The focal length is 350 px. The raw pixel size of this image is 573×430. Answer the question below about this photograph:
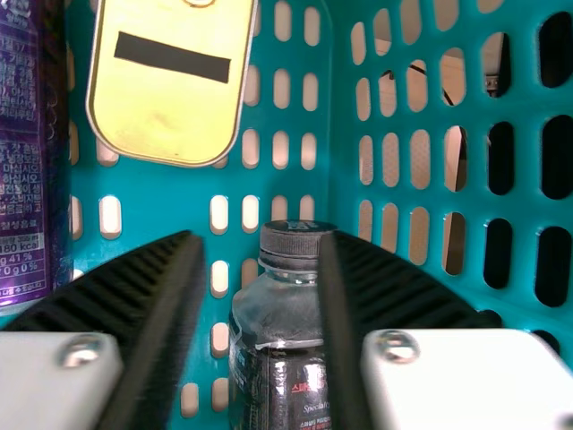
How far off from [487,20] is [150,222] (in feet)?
0.545

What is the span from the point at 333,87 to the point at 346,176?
0.053 m

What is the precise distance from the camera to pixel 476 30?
0.402ft

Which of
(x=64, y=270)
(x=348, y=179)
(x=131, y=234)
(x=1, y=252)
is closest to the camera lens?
(x=1, y=252)

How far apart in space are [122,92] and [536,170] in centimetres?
13.7

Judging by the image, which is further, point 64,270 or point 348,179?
point 348,179

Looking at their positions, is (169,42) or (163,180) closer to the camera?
(169,42)

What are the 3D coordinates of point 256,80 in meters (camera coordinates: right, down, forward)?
(-0.016, -0.070, 0.188)

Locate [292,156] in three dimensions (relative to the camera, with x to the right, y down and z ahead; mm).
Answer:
(3, -31, 201)

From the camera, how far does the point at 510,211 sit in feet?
0.373

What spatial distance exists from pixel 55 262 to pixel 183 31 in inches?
4.00

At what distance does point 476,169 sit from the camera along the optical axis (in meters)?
0.124

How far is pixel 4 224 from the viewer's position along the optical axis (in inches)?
4.50

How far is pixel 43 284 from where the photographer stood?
0.428 ft

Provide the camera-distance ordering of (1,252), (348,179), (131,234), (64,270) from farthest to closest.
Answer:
(348,179), (131,234), (64,270), (1,252)

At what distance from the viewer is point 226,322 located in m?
0.198

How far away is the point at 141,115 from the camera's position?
0.124 m

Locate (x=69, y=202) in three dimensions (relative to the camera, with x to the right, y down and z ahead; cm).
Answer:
(-9.7, -0.3, 15.6)

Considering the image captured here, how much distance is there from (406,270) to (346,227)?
0.099m

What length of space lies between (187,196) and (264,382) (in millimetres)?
98

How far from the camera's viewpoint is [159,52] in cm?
12.3

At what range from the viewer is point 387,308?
85 millimetres

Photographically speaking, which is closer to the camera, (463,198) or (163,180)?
(463,198)
